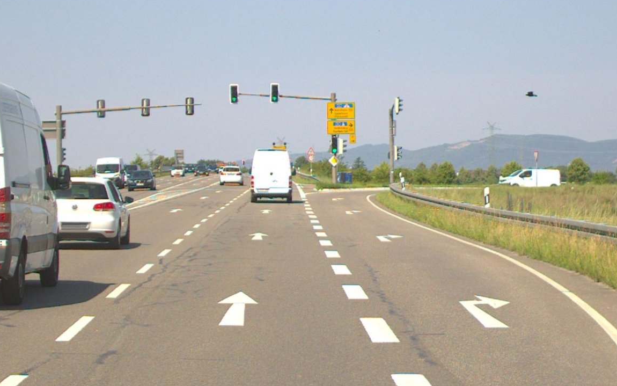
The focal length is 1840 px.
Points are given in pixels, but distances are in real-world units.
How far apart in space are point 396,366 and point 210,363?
59.5 inches

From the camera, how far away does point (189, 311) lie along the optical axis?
2028 cm

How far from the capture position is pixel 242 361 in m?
15.1

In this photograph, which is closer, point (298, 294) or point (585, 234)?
point (298, 294)

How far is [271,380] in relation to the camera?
44.9 feet

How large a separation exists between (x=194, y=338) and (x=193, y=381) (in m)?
3.61

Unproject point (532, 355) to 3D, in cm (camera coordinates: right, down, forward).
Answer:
(193, 139, 1582)

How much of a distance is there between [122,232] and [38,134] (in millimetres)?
14767

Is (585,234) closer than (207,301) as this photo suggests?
No

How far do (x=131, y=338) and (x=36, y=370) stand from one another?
2.83m

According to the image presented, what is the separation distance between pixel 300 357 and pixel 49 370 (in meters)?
2.27

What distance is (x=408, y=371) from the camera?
47.8ft

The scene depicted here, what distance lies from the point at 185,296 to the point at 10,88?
388 centimetres

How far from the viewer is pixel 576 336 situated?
17687 millimetres

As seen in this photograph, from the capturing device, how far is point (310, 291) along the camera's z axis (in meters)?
24.1

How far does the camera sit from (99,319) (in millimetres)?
19250

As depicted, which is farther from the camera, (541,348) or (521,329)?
(521,329)

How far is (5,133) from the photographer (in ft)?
65.8

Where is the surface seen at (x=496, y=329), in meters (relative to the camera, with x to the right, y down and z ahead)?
(1.89, 1.36, 18.48)

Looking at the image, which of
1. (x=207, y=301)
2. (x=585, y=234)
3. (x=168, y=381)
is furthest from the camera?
(x=585, y=234)

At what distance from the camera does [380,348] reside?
16414 mm

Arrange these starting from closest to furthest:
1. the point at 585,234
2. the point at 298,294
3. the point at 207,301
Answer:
the point at 207,301 < the point at 298,294 < the point at 585,234

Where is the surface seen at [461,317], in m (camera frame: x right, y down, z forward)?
(1.66, 1.33, 19.90)
